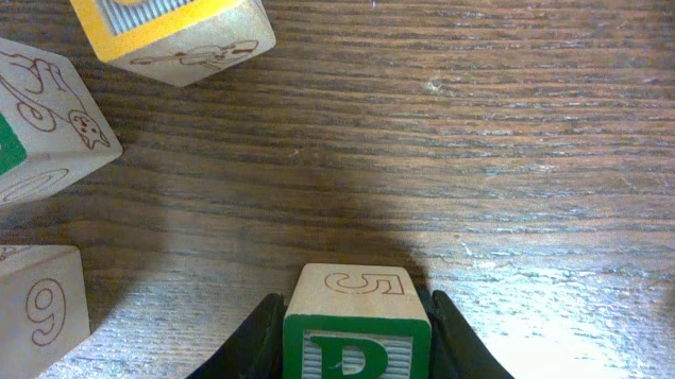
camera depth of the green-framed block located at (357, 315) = 7.0 centimeters
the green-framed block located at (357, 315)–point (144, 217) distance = 7.4 centimeters
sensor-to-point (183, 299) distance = 10.8 centimeters
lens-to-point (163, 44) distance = 6.6 centimeters
